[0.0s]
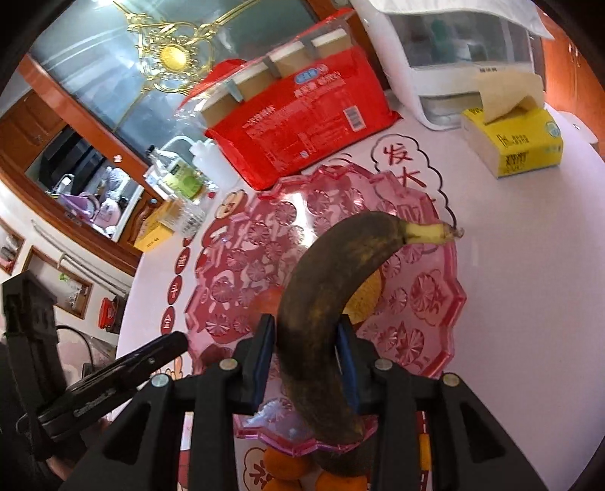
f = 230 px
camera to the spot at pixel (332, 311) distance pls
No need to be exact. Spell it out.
ten centimetres

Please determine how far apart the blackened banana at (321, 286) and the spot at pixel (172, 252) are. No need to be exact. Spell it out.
fifty-one centimetres

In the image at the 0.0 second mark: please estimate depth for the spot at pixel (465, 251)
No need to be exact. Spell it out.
nineteen centimetres

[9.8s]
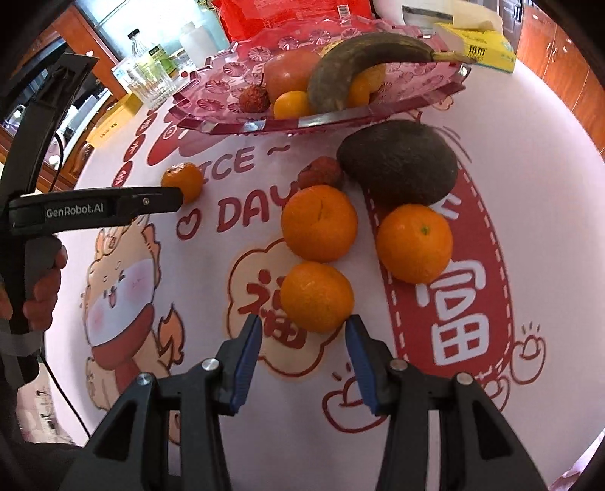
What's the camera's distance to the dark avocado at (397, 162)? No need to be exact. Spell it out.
eleven centimetres

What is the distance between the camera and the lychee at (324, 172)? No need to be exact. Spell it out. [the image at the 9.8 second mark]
fourteen centimetres

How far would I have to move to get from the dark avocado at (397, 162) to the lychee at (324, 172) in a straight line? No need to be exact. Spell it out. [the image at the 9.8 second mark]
five centimetres

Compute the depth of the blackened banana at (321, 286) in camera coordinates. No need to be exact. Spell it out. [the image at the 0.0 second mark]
ten centimetres

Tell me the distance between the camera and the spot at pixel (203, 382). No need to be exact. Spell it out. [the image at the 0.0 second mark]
six centimetres

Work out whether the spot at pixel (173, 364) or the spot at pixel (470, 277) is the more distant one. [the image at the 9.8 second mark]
the spot at pixel (173, 364)

